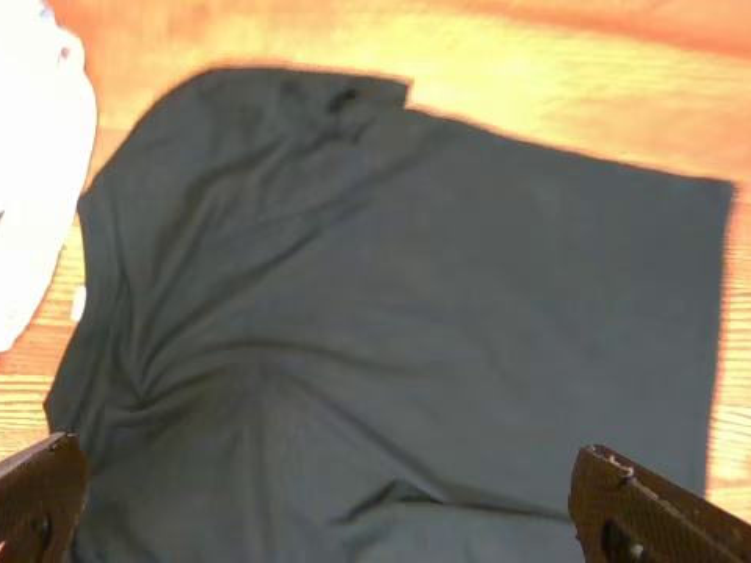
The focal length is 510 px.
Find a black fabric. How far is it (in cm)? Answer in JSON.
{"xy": [404, 291], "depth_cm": 45.9}
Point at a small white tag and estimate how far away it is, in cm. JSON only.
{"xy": [82, 288], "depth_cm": 40.8}
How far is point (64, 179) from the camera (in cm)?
40.0
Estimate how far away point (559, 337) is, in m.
0.485
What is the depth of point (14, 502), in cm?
7.5
